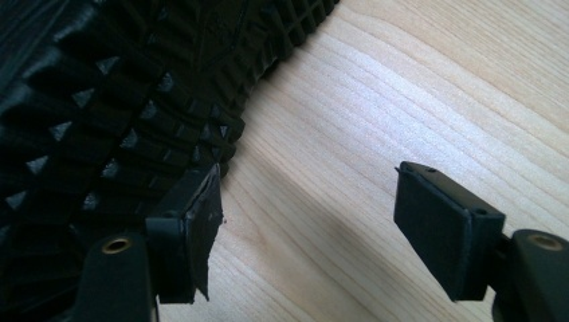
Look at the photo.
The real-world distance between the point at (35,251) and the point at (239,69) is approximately 86 mm.
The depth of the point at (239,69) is 116 mm.
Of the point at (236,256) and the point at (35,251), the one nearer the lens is the point at (35,251).
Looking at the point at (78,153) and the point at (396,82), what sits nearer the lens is the point at (78,153).
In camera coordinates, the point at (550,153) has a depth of 134 mm.
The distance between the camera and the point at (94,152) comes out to 77 mm.
